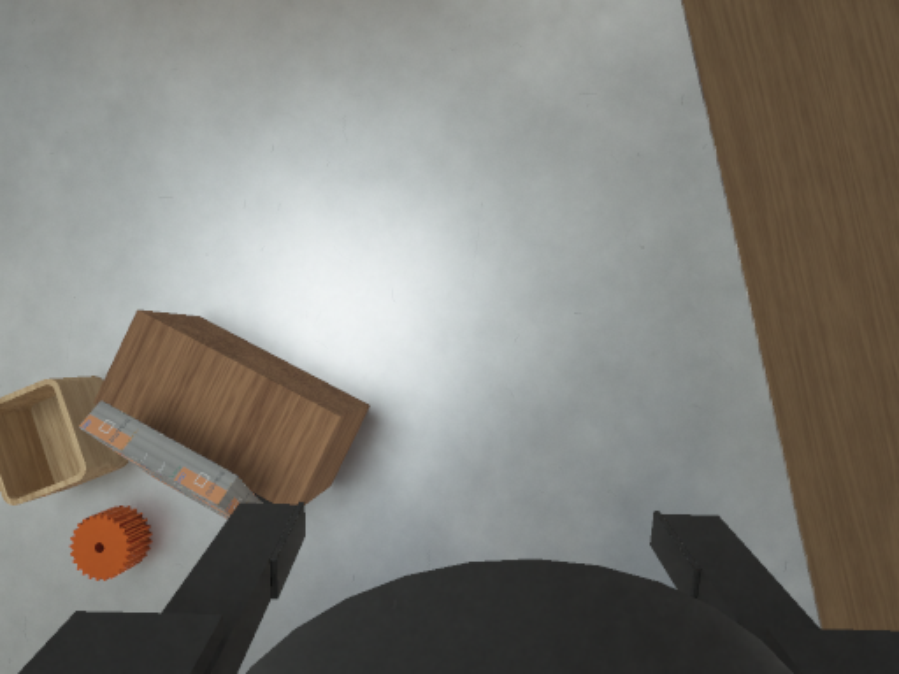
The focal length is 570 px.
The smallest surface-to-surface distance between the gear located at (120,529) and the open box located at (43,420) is 2.3 centimetres.
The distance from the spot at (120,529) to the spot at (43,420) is 10.2 centimetres.
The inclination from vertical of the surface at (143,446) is 61°.
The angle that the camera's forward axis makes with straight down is 7°.
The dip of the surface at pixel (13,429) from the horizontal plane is 90°.
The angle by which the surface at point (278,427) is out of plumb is 90°.
